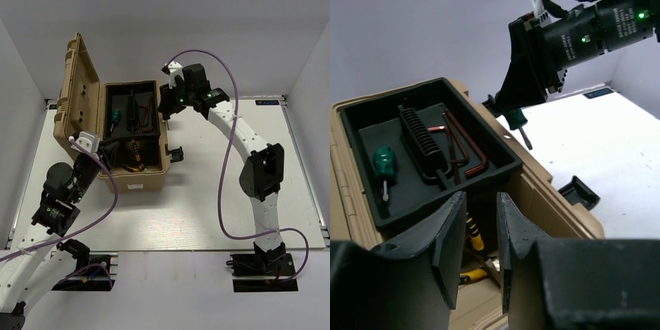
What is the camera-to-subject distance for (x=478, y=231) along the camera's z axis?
0.378 m

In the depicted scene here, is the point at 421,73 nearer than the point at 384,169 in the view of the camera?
No

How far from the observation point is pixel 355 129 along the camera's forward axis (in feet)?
1.515

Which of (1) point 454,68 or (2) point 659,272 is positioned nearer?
(2) point 659,272

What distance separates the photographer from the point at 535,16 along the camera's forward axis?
30.5cm

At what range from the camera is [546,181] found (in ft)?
1.176

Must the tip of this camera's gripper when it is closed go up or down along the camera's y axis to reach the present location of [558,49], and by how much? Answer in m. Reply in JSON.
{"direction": "up", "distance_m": 0.151}

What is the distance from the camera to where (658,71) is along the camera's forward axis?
80.2cm

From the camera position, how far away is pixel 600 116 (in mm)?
780

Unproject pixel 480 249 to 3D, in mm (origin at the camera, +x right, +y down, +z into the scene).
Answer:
(-20, 122, 390)

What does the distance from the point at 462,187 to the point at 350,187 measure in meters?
0.142

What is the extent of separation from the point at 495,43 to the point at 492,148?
1.157 ft

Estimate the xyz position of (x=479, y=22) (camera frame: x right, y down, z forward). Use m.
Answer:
(-0.035, -0.318, 0.602)

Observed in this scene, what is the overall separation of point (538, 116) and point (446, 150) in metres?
0.393

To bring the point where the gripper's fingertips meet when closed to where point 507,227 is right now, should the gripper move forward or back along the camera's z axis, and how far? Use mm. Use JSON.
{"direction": "back", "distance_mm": 56}

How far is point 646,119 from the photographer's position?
2.544 ft

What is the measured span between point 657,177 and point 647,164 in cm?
4.0

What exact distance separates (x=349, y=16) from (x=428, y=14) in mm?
147

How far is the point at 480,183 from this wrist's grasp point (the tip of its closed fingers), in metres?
0.206

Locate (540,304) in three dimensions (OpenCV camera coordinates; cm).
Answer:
(0.6, 1.8, 3.4)

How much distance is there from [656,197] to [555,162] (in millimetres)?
223

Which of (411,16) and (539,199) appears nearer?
(539,199)

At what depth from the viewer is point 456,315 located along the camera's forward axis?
39.0cm

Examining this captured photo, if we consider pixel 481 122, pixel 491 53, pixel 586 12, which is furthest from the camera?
pixel 491 53

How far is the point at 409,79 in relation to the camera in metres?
0.611

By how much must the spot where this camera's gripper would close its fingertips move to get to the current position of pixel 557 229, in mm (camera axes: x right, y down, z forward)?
(88, 64, 198)

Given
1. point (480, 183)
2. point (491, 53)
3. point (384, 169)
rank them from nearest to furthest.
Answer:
1. point (480, 183)
2. point (384, 169)
3. point (491, 53)
